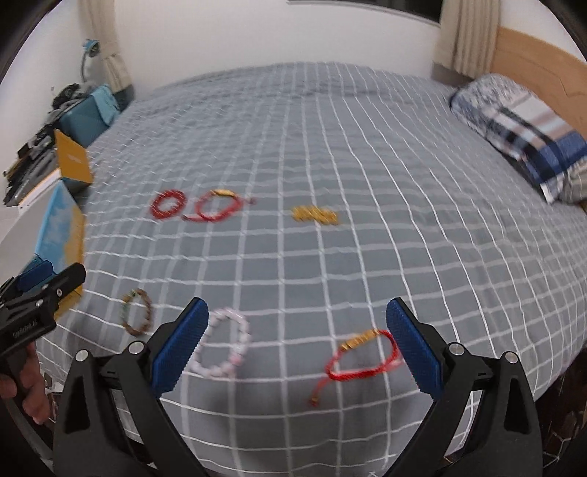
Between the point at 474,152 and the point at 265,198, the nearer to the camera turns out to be the point at 265,198.
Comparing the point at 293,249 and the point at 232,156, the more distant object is the point at 232,156.
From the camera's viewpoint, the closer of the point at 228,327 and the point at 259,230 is the point at 228,327.
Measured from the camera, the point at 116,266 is 25.8 cm away.
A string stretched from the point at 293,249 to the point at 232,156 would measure 26.9 cm.
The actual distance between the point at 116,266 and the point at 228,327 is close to 21.5 cm.
